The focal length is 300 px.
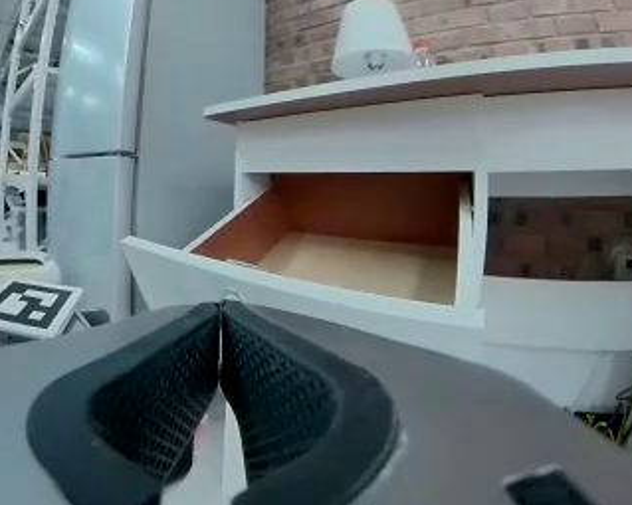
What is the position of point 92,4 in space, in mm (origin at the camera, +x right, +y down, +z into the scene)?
(-585, -653, 461)

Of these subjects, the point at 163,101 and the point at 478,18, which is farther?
the point at 478,18

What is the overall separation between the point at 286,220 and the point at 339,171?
0.611 feet

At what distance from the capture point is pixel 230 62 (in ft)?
2.36

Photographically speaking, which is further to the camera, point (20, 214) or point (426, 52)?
point (20, 214)

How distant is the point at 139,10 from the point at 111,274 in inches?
23.54

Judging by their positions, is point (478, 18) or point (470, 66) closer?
point (470, 66)

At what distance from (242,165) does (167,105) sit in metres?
0.33

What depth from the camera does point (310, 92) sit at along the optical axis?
29.0 centimetres

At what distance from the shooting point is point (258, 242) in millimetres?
461

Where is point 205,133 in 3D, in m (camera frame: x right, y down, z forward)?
(-0.278, -0.300, 0.685)

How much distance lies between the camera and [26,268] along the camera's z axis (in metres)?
0.54

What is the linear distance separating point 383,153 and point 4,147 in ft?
6.40

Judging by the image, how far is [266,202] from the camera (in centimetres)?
46.2

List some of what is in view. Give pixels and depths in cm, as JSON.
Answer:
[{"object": "white lamp", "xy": [375, 38], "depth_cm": 57.2}, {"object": "grey fridge", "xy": [149, 109], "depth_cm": 51.8}, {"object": "open drawer", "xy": [357, 244], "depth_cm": 47.6}]

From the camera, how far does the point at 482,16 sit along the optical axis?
635 mm

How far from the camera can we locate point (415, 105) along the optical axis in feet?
1.00

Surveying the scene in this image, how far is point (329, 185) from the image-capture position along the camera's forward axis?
459mm
